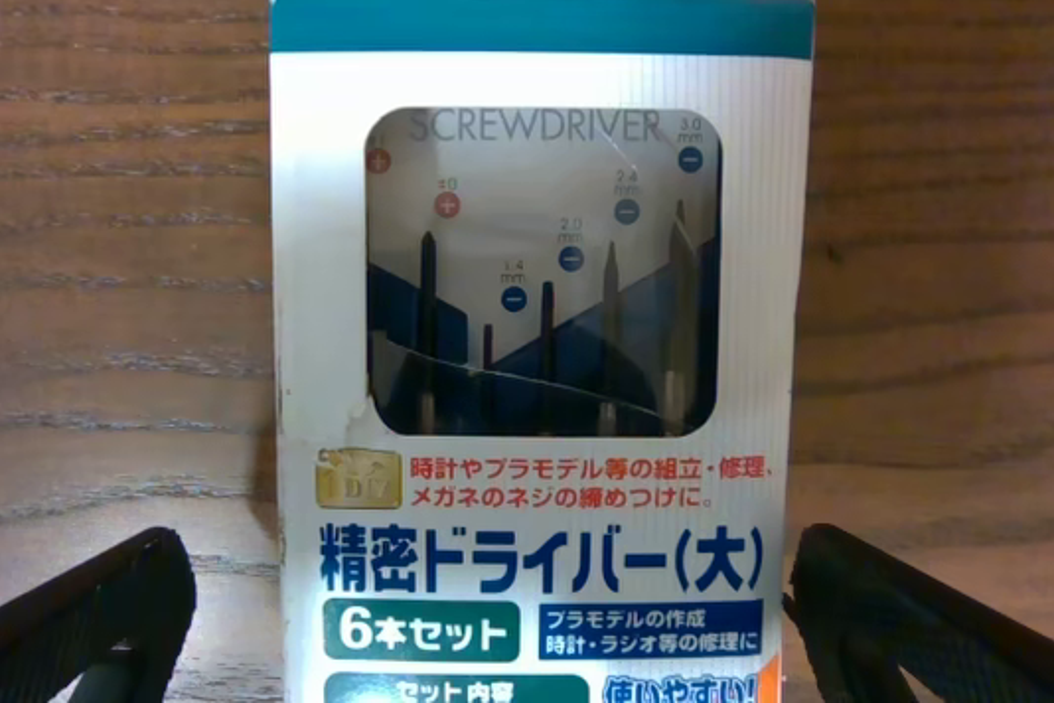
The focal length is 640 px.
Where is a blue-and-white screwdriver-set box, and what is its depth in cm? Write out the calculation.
Position in the image: (539, 143)
Edge pixels: (277, 347), (792, 347)
Size in the image = 792 - 277 = 515 px
True size ≈ 7.2 cm
Depth = focal length * true size / size in the image = 640 * 7.2 / 515 = 8.9 cm
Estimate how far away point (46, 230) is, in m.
0.11
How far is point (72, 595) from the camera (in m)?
0.07
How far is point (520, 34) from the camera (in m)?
0.09
